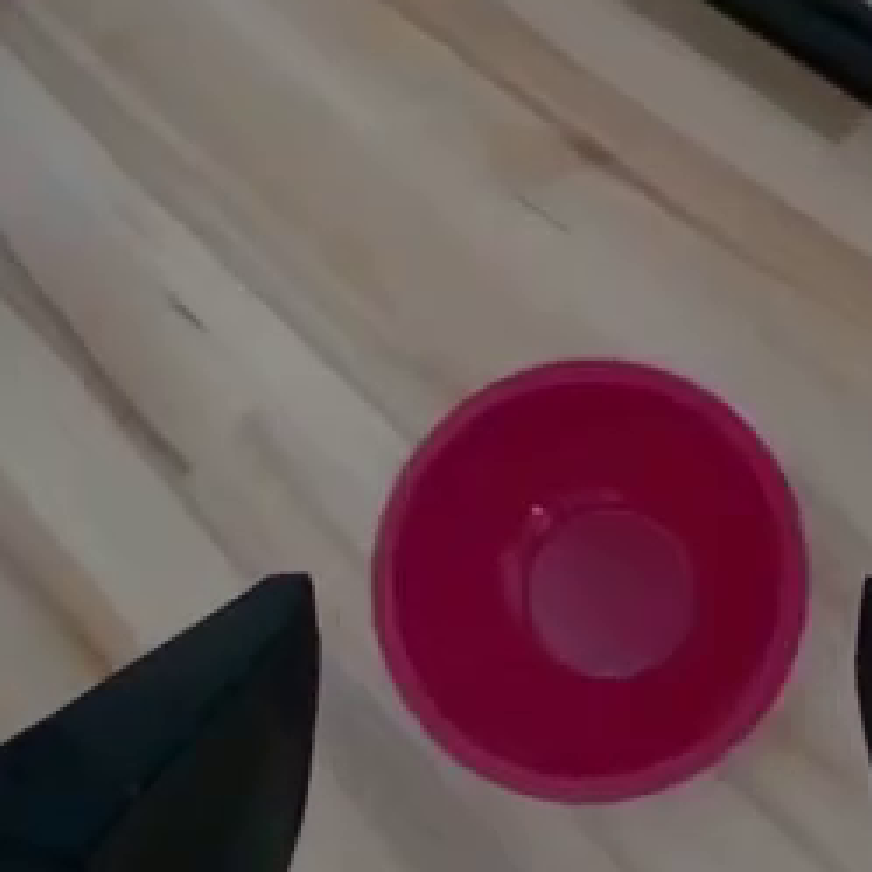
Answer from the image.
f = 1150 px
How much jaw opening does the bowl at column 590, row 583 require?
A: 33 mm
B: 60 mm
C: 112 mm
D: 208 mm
C
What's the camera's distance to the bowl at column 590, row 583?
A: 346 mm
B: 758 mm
A
